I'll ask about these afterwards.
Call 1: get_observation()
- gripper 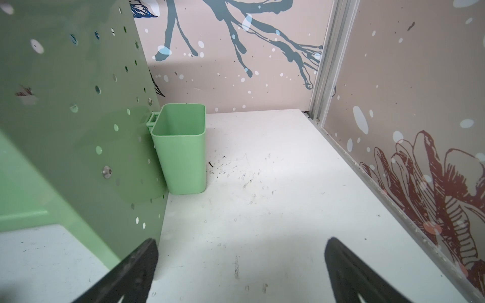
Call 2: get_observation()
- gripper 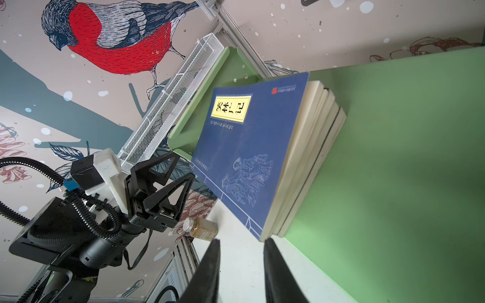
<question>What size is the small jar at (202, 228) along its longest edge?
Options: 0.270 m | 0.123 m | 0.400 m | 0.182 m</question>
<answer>0.123 m</answer>
